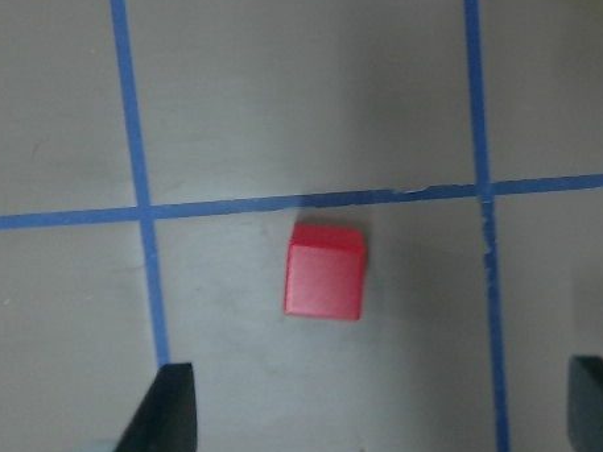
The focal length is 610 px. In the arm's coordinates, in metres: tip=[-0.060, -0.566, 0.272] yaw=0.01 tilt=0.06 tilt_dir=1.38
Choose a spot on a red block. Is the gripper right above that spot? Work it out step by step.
Red block: pixel (327, 256)
Where the gripper would land: (345, 216)
Error right in the picture ≈ -0.013 m
Error up in the picture ≈ -0.017 m
Picture right, in the arm's axes = (cos(yaw), sin(yaw)) = (cos(0.01), sin(0.01)) = (1.000, 0.010)
Picture up, in the arm's axes = (-sin(yaw), cos(yaw)) = (-0.010, 1.000)
Move = error right × picture right + error up × picture up = -0.013 × (1.000, 0.010) + (-0.017) × (-0.010, 1.000) = (-0.013, -0.017) m
New position = tip + move = (-0.060, -0.566) + (-0.013, -0.017) = (-0.073, -0.583) m
Length of the move = √((-0.013)² + (-0.017)²) = 0.021 m
Lined up (within 0.02 m)? 0.021 ≥ 0.02, so no
